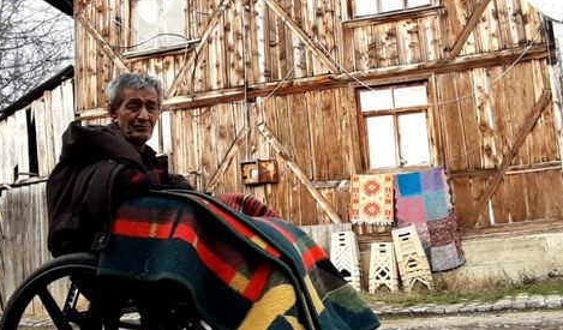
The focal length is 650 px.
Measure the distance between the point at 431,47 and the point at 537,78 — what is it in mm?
1674

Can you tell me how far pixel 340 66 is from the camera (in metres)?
10.8

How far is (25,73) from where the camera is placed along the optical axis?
63.8ft

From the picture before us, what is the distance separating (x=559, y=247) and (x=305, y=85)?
4.68m

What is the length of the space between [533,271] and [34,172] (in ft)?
29.7

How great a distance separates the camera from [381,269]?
33.2ft

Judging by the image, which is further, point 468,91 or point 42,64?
point 42,64

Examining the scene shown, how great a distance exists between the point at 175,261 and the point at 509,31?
9.16 meters

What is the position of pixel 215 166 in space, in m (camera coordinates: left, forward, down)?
(1.15, 11.27, 0.02)

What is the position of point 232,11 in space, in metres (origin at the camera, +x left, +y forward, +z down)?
(0.88, 11.56, -2.75)

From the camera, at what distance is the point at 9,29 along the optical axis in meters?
17.6

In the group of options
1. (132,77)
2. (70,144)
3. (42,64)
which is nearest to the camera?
(70,144)

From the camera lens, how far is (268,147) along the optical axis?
36.3 feet

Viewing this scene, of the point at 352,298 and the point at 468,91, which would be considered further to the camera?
the point at 468,91

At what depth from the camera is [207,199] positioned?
2.37m

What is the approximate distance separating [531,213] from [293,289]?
8.39m

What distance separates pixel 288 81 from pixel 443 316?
5.09 meters

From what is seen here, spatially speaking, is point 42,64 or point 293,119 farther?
point 42,64

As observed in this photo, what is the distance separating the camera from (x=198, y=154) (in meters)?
11.4

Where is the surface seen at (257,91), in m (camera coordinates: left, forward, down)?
(0.42, 11.21, -1.27)

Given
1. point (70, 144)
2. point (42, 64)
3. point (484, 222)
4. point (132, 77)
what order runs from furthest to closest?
point (42, 64) > point (484, 222) > point (132, 77) > point (70, 144)

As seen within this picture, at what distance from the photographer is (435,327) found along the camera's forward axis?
21.2 feet

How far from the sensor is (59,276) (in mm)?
2422
